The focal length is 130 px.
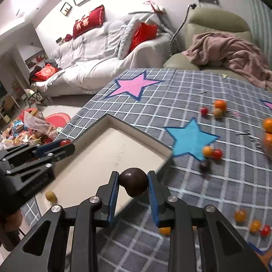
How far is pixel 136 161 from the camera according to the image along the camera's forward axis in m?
0.256

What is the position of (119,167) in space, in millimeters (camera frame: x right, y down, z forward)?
(-34, 65, 256)

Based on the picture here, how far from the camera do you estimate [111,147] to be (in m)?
0.296

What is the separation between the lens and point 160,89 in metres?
0.423

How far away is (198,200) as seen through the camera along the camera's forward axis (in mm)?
180

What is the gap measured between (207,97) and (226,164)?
0.229 metres

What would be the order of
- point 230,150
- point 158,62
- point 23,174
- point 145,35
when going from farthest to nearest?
1. point 145,35
2. point 158,62
3. point 230,150
4. point 23,174

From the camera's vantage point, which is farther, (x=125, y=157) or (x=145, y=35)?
(x=145, y=35)

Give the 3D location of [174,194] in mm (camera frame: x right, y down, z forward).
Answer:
(67, 100, 199)

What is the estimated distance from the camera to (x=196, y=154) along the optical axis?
0.238m

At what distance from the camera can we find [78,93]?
60.91 inches

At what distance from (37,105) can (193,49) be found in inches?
117.64

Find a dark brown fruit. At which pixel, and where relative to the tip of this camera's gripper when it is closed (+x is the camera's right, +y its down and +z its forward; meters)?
[134, 180], offset (0.001, -0.004, -0.020)

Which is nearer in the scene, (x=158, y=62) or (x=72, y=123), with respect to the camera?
(x=72, y=123)

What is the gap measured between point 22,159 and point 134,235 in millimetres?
213

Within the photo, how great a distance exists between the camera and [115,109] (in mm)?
400

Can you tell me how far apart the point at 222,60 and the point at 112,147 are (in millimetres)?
908

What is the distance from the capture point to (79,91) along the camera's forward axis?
148.7cm
